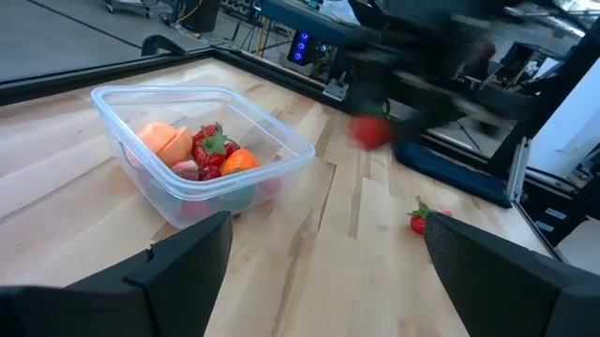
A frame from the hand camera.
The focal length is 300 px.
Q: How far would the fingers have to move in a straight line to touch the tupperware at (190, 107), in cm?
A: 31.5 cm.
